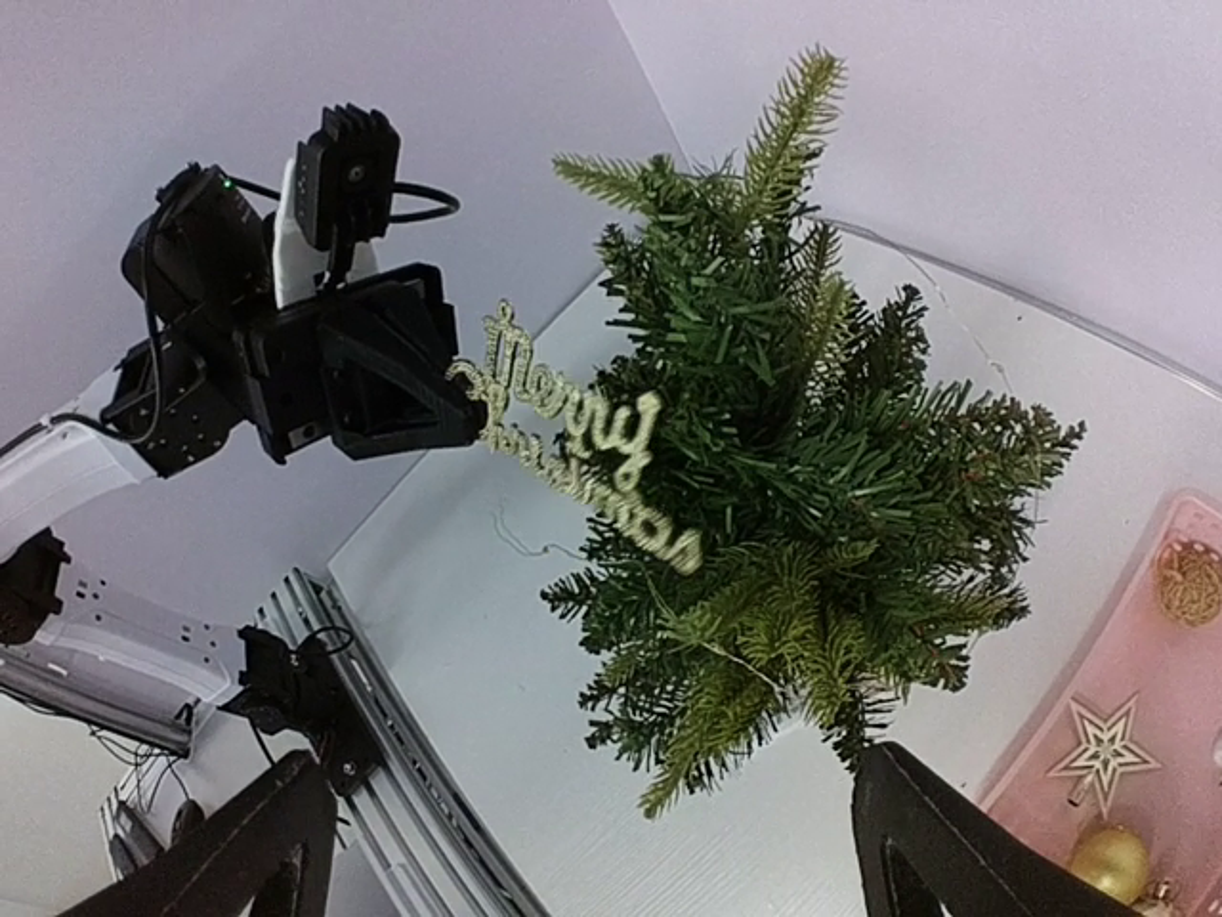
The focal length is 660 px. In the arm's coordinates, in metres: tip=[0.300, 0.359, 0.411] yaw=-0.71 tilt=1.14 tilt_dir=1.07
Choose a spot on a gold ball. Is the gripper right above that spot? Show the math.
Gold ball: at (1108, 862)
Where the gripper would land: (837, 837)
Error right in the image ≈ 0.179 m
Error up in the image ≈ -0.062 m
Image right, in the arm's axes = (cos(yaw), sin(yaw)) = (cos(-0.71), sin(-0.71)) = (0.758, -0.652)
Image up, in the arm's axes = (-sin(yaw), cos(yaw)) = (0.652, 0.758)
Move = error right * image right + error up * image up = 0.179 * (0.758, -0.652) + (-0.062) * (0.652, 0.758) = (0.095, -0.164) m
Target = tip + move = (0.300, 0.359) + (0.095, -0.164) = (0.395, 0.195) m
Length of the move = sqrt(0.095^2 + (-0.164)^2) = 0.190 m
Lined up (within 0.02 m)? 0.190 >= 0.02, so no
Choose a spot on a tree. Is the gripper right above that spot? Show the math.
Tree: at (841, 480)
Where the gripper would land: (837, 837)
Error right in the image ≈ 0.048 m
Error up in the image ≈ 0.106 m
Image right, in the arm's axes = (cos(yaw), sin(yaw)) = (cos(-0.71), sin(-0.71)) = (0.758, -0.652)
Image up, in the arm's axes = (-sin(yaw), cos(yaw)) = (0.652, 0.758)
Move = error right * image right + error up * image up = 0.048 * (0.758, -0.652) + 0.106 * (0.652, 0.758) = (0.105, 0.049) m
Target = tip + move = (0.300, 0.359) + (0.105, 0.049) = (0.405, 0.408) m
Length of the move = sqrt(0.105^2 + 0.049^2) = 0.116 m
Lined up (within 0.02 m)? 0.116 >= 0.02, so no
